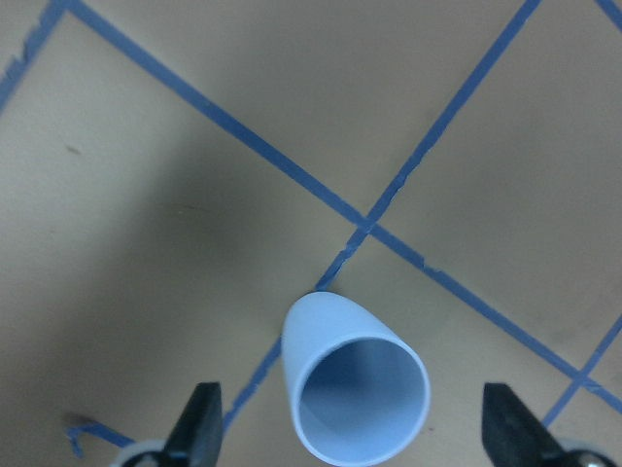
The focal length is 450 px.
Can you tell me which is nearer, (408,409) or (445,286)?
(408,409)

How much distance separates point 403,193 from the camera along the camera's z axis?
1.100 ft

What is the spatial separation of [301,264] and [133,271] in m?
0.118

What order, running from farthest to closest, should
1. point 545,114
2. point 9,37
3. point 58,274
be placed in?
point 545,114 > point 58,274 > point 9,37

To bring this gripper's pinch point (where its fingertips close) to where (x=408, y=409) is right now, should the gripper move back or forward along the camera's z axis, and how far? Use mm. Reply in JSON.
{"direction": "forward", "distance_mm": 102}

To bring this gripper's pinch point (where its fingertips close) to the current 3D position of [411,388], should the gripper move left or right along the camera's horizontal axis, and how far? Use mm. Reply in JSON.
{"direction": "right", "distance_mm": 45}

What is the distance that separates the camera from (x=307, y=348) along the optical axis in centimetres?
24.2

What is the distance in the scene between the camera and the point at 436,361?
0.368 m

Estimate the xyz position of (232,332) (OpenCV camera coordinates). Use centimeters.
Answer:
(-6.0, 7.2, 33.3)

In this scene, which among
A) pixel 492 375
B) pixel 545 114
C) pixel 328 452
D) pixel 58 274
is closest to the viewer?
pixel 328 452

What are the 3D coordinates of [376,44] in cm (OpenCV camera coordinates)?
(4.3, -13.1, 31.0)

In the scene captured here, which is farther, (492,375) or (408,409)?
(492,375)

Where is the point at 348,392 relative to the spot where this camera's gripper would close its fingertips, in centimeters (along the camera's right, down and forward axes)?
(1.1, 5.0, 14.8)

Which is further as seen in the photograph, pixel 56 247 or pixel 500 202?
pixel 500 202

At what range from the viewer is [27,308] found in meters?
0.305

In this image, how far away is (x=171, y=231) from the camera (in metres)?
0.312

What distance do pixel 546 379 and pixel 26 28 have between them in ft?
1.536

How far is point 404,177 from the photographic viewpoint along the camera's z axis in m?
0.333

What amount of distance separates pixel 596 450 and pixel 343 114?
38.4 centimetres

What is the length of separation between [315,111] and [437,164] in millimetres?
100

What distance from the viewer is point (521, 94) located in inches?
13.22

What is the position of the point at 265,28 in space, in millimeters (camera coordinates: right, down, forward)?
(-31, -136, 296)

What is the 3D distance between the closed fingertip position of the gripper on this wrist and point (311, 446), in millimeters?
98

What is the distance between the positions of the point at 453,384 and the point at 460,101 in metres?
0.227

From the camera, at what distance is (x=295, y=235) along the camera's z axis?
12.89 inches

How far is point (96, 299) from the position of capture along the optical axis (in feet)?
1.023

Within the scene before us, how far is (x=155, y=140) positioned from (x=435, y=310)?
24.4 centimetres
